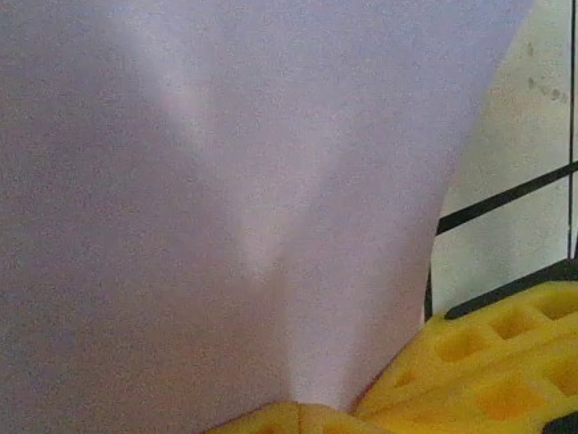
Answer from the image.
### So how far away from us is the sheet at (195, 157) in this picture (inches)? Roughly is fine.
3

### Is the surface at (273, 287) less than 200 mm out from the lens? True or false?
True.

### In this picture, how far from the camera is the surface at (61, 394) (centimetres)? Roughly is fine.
7

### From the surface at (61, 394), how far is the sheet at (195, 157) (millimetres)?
38

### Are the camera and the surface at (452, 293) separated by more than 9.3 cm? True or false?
True.

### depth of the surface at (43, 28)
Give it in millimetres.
63

